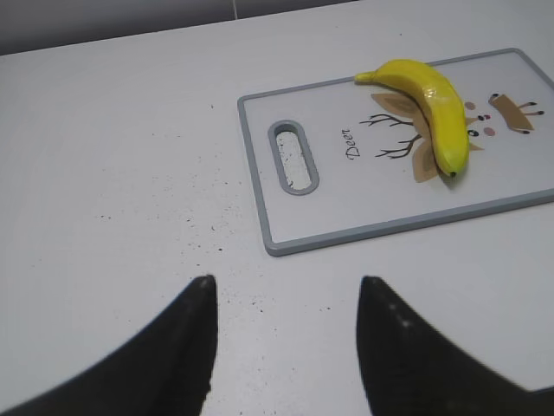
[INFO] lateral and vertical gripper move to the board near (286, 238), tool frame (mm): 2 right / 95 down
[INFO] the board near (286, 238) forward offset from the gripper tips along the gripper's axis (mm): 239
